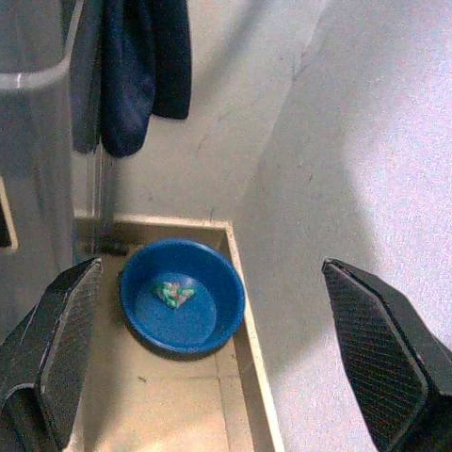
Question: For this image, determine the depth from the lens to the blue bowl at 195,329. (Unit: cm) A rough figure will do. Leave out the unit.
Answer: 84

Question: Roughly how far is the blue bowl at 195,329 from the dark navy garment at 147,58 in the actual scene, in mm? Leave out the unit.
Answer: 624

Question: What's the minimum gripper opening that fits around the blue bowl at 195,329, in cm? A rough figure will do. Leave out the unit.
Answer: 26

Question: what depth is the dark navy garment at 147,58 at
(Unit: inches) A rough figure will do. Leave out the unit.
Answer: 14

